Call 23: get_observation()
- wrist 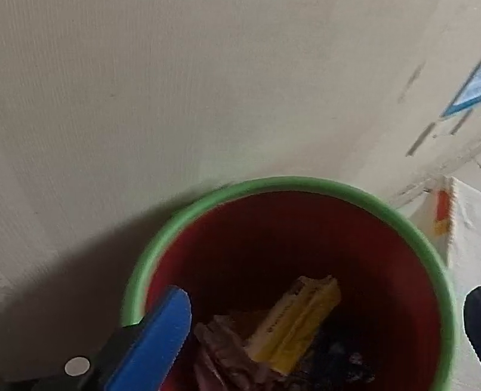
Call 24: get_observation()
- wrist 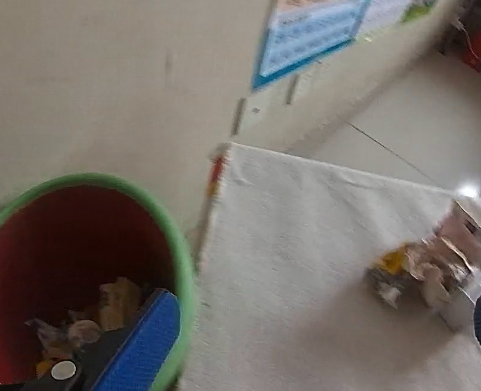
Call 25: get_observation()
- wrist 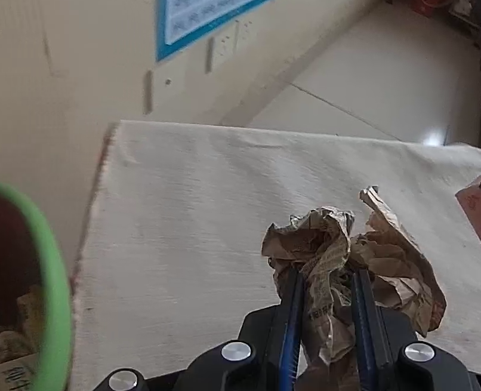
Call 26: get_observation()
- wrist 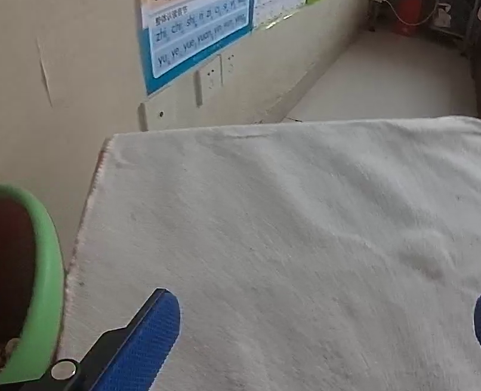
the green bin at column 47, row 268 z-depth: 10.1 inches
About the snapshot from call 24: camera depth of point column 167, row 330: 4.2 inches
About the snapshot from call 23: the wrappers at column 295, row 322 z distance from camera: 14.1 inches
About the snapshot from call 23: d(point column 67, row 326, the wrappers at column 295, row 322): 9.7 inches
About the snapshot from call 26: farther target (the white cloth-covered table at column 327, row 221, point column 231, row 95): Point column 231, row 95
